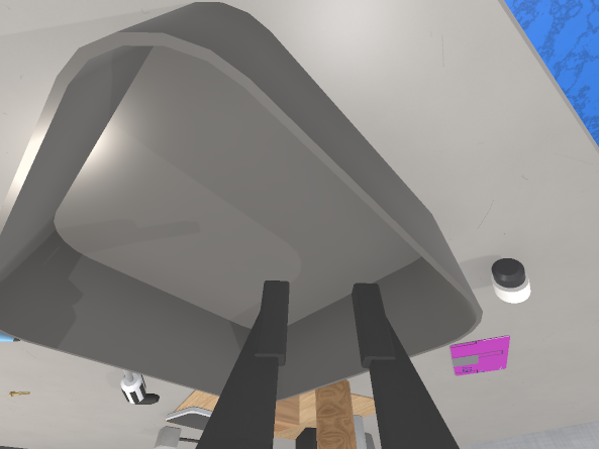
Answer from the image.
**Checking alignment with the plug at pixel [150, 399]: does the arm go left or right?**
Left

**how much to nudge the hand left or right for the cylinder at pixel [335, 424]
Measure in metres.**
Right by 0.028 metres

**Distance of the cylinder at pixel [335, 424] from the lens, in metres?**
Roughly 0.303 metres

